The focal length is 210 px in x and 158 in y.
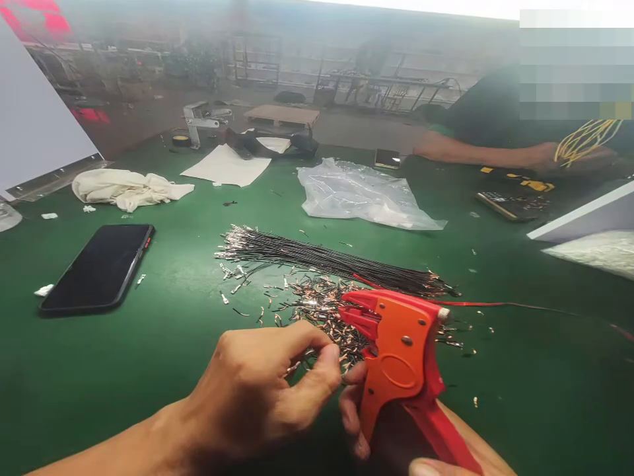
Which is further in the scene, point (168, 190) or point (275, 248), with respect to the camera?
point (168, 190)

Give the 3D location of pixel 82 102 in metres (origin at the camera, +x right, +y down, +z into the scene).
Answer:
(-3.556, -2.746, 2.570)

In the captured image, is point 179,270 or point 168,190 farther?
point 168,190

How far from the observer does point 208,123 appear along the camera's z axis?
52.9 cm

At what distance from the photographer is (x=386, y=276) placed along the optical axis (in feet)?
1.046

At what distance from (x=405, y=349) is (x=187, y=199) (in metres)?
0.439

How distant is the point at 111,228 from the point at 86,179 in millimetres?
130

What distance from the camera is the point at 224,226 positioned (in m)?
0.343

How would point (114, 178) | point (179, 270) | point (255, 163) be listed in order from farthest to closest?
1. point (255, 163)
2. point (114, 178)
3. point (179, 270)

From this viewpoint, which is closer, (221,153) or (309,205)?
(309,205)

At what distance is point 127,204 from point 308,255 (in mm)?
342

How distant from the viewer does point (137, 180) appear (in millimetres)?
330

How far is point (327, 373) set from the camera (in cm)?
13.2

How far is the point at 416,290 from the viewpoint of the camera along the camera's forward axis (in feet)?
1.038

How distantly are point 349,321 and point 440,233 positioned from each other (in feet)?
1.164

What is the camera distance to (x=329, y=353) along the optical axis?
14.3cm

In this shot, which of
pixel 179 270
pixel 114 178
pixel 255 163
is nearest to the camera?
pixel 179 270

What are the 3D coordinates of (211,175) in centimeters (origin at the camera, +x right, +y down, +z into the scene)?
(-25.0, -19.5, 45.6)

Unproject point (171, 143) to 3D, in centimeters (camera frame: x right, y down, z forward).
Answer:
(-44.7, -38.9, 57.0)

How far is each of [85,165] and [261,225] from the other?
0.486 meters

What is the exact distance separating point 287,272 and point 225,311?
0.341 feet

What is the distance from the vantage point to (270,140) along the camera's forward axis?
0.657 meters

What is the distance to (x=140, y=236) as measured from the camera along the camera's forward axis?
274 mm
